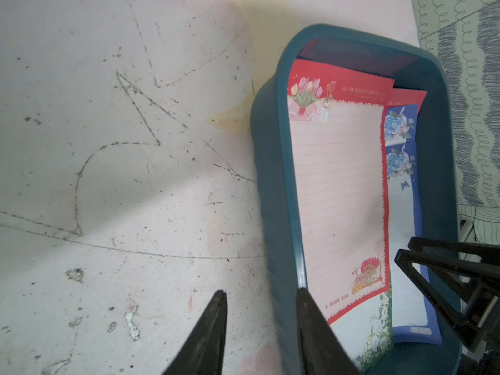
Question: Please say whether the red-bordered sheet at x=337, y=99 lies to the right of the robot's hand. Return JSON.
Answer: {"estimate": true}

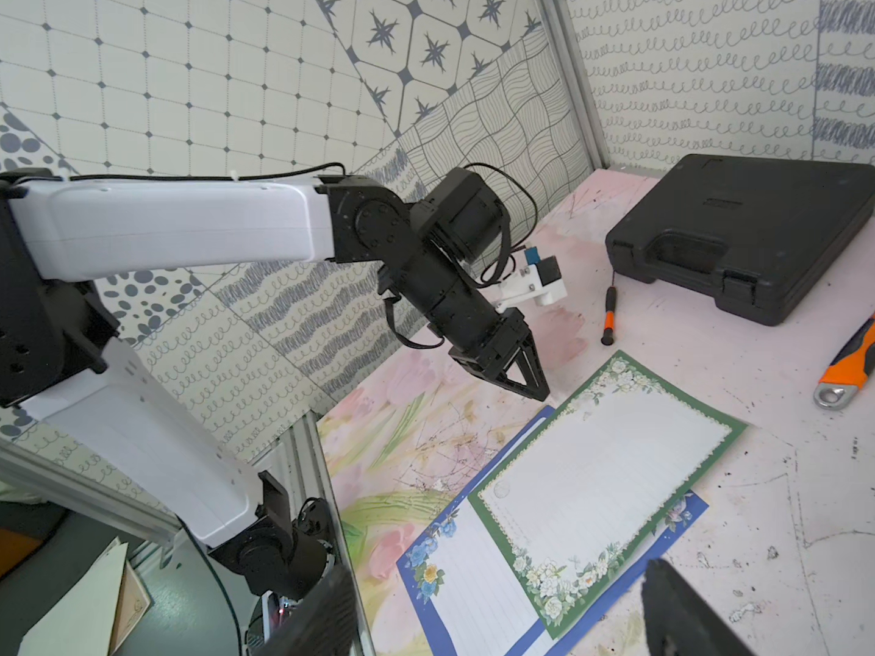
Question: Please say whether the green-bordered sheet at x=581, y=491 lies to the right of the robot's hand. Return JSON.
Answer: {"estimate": true}

